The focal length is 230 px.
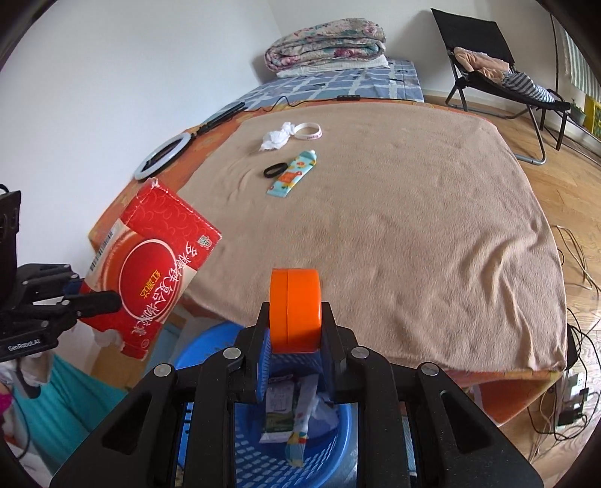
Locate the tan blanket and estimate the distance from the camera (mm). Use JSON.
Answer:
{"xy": [413, 233], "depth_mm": 221}

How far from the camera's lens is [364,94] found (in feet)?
1.971

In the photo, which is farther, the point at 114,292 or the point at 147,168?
the point at 147,168

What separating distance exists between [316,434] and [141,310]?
37.8cm

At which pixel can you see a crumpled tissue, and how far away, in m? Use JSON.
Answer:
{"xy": [276, 137], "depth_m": 0.387}

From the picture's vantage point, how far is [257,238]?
0.278m

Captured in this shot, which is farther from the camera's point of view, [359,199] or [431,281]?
[359,199]

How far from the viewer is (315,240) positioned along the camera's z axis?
0.252m

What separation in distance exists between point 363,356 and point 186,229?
0.138 metres

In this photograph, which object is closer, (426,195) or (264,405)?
(426,195)

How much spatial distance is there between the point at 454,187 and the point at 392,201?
0.328 feet

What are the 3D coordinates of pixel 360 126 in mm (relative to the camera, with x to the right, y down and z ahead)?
(125, -240, 393)

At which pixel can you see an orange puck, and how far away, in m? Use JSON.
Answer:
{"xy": [296, 310], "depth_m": 0.101}

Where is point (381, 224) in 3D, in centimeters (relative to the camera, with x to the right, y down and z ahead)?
(9.3, -2.7, 24.0)

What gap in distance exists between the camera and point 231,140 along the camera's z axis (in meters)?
0.511

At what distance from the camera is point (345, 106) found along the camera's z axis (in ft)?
1.495

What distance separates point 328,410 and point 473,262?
0.343 meters

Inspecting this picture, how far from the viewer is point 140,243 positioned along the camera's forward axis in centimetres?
13.3

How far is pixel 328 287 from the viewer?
21.4 centimetres

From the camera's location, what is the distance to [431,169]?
27.5cm
